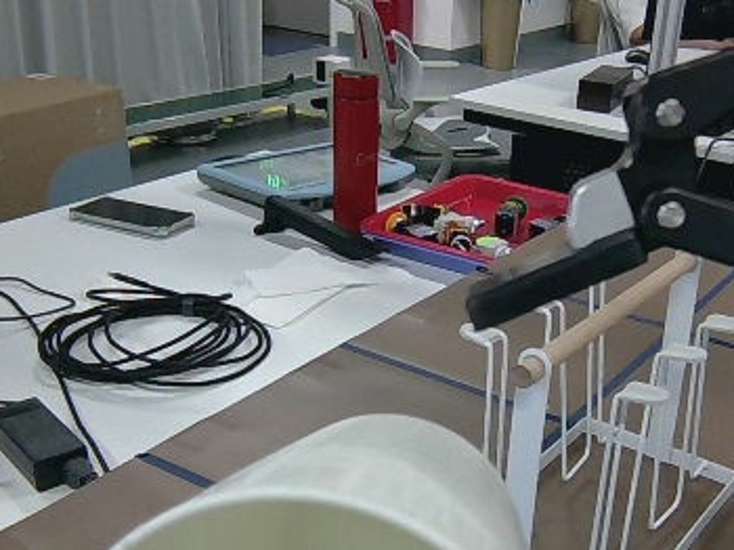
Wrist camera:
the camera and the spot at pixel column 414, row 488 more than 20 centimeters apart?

Nope

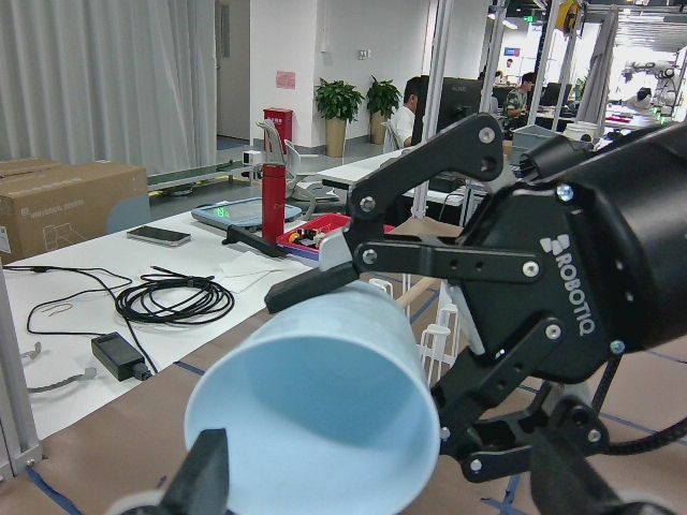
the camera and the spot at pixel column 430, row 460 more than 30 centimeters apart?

Nope

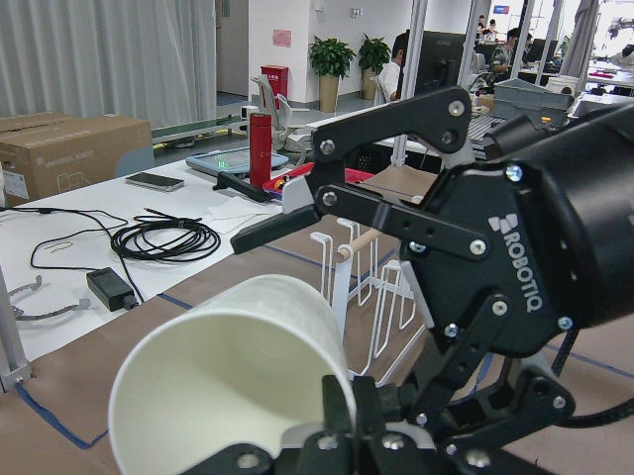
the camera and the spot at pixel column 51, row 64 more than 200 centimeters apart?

Yep

